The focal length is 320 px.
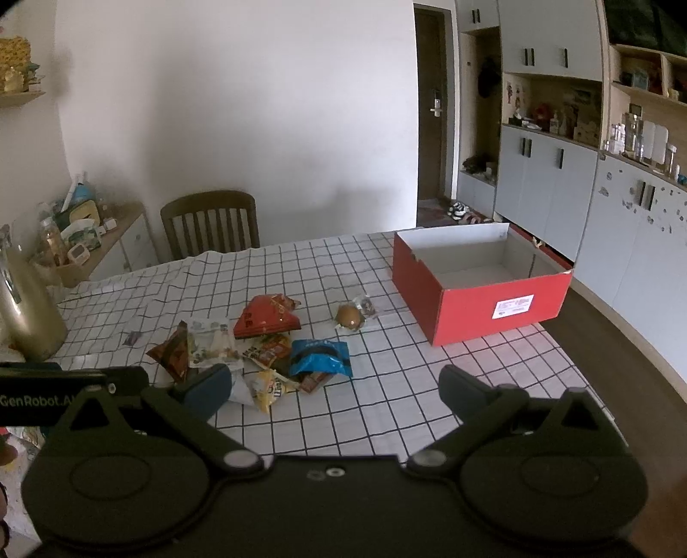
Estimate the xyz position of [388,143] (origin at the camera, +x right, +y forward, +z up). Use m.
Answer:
(0.235, 1.326, 0.676)

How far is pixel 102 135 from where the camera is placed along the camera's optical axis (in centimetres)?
98.6

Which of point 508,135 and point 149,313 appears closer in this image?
point 149,313

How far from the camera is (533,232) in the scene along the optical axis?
6.906 feet

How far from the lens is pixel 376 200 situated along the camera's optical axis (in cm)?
146.6

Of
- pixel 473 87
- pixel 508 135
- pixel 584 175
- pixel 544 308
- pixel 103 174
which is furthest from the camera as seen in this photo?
pixel 473 87

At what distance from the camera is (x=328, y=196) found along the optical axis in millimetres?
1405

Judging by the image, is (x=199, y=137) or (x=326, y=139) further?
(x=326, y=139)

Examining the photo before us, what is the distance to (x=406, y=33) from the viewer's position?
40.94 inches

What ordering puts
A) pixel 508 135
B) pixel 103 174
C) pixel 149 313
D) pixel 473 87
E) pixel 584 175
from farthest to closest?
pixel 473 87 → pixel 508 135 → pixel 584 175 → pixel 103 174 → pixel 149 313

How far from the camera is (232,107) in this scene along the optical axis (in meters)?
1.099

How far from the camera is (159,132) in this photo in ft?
3.499

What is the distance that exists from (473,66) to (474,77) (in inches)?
4.75

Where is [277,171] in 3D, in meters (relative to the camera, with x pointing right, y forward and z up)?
(-0.256, 1.295, 0.522)

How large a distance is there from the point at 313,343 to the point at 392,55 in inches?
51.76

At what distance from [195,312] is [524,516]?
63.1 centimetres

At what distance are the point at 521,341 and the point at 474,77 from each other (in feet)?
10.129

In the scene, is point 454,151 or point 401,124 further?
point 454,151

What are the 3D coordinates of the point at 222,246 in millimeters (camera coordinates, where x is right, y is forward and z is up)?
(-508, 1356, 207)

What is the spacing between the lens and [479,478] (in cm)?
4.7

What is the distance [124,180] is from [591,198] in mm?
2568

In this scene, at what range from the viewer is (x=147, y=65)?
0.886 m

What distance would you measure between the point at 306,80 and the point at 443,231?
3.157 feet
